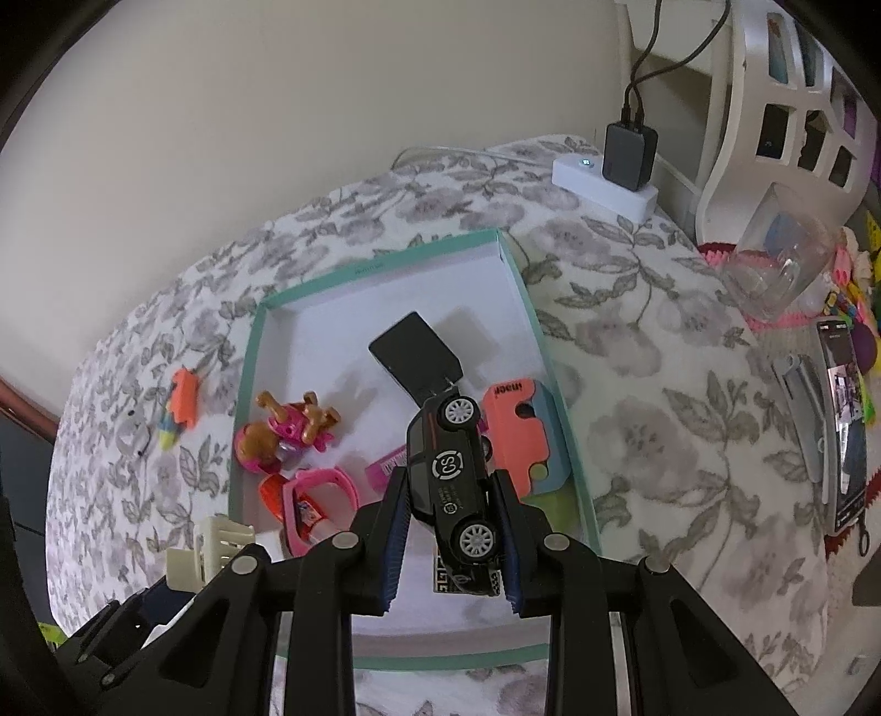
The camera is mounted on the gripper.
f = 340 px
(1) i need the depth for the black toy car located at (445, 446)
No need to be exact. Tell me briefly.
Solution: Depth: 0.11 metres.
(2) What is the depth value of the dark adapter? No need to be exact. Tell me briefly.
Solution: Around 0.23 metres.
